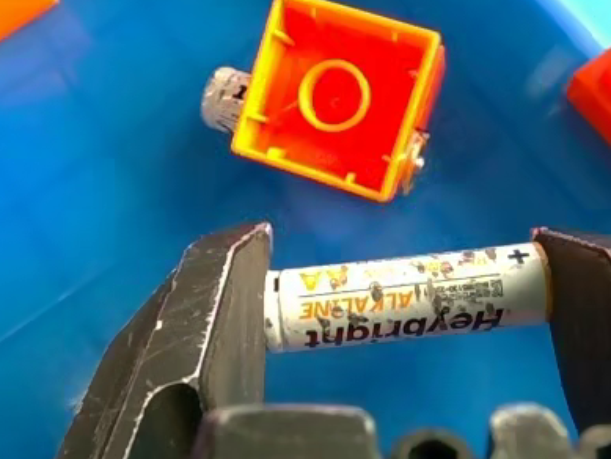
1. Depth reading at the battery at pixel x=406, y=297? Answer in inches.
The camera is 4.0 inches from the battery at pixel x=406, y=297.
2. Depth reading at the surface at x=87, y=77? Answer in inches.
The camera is 7.1 inches from the surface at x=87, y=77.
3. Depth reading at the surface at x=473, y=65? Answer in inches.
The camera is 6.3 inches from the surface at x=473, y=65.
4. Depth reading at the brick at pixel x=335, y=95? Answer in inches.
The camera is 5.6 inches from the brick at pixel x=335, y=95.
